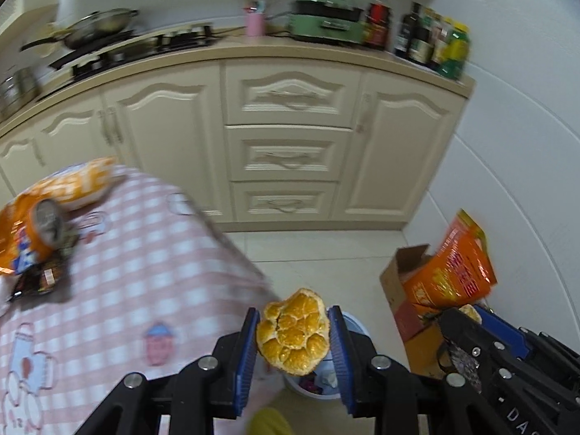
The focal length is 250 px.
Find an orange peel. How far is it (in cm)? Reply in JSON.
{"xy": [293, 333], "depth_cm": 10.7}
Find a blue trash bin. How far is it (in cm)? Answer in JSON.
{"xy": [326, 369], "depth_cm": 77.3}
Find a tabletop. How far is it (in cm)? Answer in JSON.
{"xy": [97, 305], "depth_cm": 15.7}
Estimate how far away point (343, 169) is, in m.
0.877
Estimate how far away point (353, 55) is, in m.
0.534
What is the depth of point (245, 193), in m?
0.934
